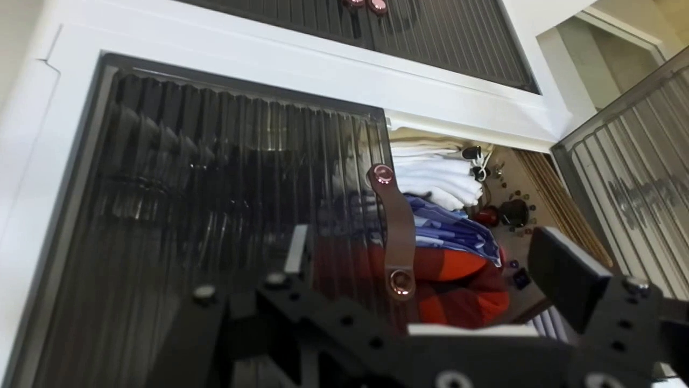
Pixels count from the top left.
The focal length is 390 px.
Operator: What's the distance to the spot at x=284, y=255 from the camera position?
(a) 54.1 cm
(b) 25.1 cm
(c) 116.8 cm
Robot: b
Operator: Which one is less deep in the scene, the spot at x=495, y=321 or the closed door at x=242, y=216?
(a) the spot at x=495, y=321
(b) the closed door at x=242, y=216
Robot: b
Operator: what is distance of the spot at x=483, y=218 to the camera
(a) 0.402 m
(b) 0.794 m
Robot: a
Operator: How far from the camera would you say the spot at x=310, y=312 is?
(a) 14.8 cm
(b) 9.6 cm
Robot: b
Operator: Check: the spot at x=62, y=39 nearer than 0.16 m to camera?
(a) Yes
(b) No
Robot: b
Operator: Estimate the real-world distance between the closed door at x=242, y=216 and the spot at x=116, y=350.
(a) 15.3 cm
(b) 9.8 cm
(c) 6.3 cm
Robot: b
